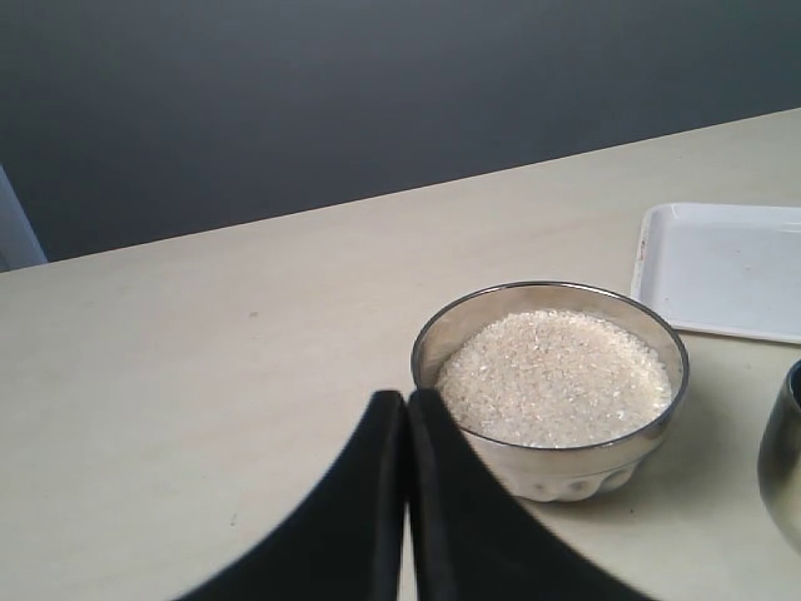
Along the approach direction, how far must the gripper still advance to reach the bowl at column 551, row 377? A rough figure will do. 22 centimeters
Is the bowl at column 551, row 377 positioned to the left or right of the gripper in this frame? right
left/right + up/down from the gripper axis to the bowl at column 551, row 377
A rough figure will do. 9 centimeters to the right, 12 centimeters down
